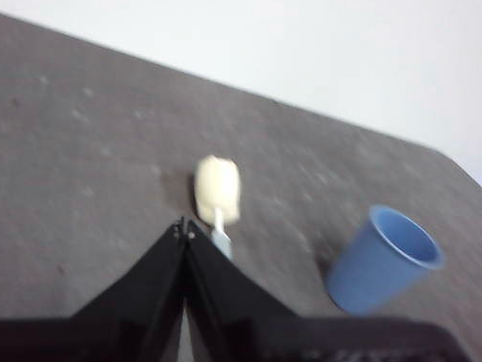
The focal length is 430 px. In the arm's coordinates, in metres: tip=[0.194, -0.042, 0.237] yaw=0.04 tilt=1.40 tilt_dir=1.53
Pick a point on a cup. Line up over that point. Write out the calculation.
Cup: at (383, 259)
Spot straight below the gripper: below the image
Gap right in the image ~ 0.278 m
Gap up in the image ~ 0.230 m
Image right, in the arm's axes = (cos(yaw), sin(yaw)) = (cos(0.04), sin(0.04)) = (0.999, 0.040)
Image up, in the arm's axes = (-sin(yaw), cos(yaw)) = (-0.040, 0.999)
Move = gap right * image right + gap up * image up = 0.278 * (0.999, 0.040) + 0.230 * (-0.040, 0.999) = (0.269, 0.241) m
Goal = tip + move = (0.194, -0.042) + (0.269, 0.241) = (0.463, 0.199) m
Length of the move = sqrt(0.269**2 + 0.241**2) = 0.361 m
Already lined up (within 0.02 m)? 0.361 >= 0.02, so no
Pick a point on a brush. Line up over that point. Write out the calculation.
Brush: at (216, 196)
Spot straight below the gripper: below the image
Gap right in the image ~ 0.116 m
Gap up in the image ~ 0.302 m
Image right, in the arm's axes = (cos(yaw), sin(yaw)) = (cos(0.04), sin(0.04)) = (0.999, 0.040)
Image up, in the arm's axes = (-sin(yaw), cos(yaw)) = (-0.040, 0.999)
Move = gap right * image right + gap up * image up = 0.116 * (0.999, 0.040) + 0.302 * (-0.040, 0.999) = (0.104, 0.306) m
Goal = tip + move = (0.194, -0.042) + (0.104, 0.306) = (0.298, 0.264) m
Length of the move = sqrt(0.104**2 + 0.306**2) = 0.323 m
Already lined up (within 0.02 m)? 0.323 >= 0.02, so no
